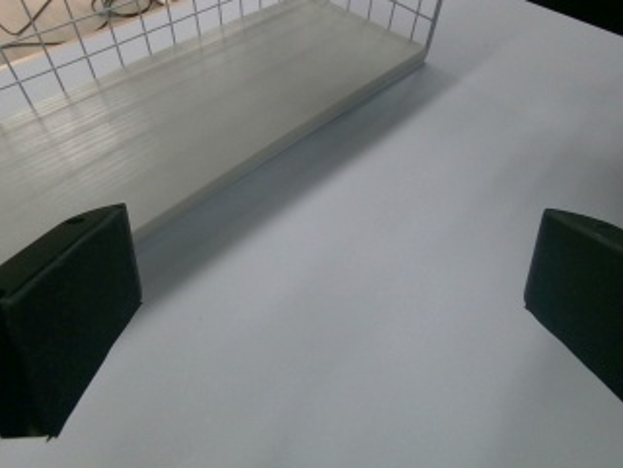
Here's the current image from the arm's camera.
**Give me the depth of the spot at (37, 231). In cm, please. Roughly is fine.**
Its depth is about 23 cm.

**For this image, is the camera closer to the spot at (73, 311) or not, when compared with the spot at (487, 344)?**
yes

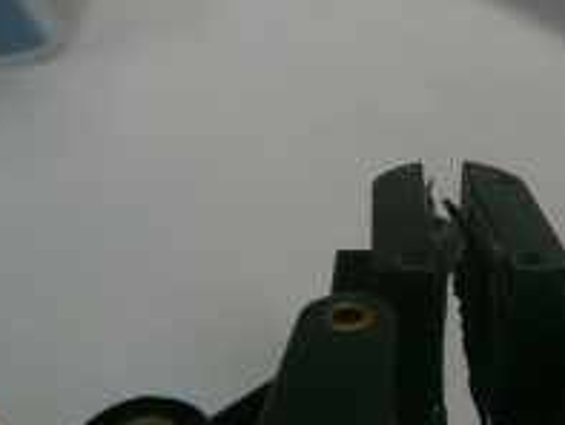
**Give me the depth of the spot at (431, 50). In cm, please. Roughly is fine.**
Its depth is about 23 cm.

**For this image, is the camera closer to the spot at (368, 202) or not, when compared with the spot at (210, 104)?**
yes

